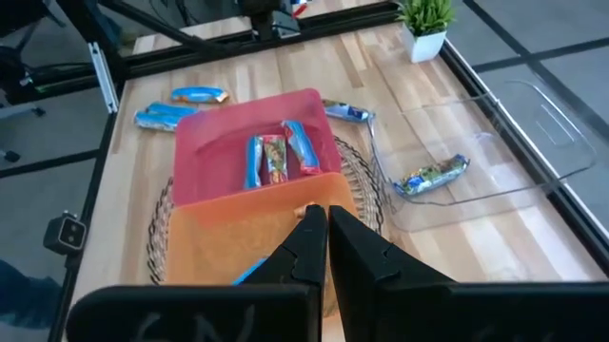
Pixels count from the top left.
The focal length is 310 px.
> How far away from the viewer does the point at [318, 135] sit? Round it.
57 cm.
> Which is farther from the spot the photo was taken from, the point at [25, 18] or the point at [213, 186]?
The point at [25, 18].
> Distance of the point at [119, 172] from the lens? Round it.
58 cm.
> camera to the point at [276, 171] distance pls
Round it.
50 cm.
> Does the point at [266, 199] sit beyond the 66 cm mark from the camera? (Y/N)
N.
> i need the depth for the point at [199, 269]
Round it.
45 cm.
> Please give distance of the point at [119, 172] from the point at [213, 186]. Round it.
20 cm.
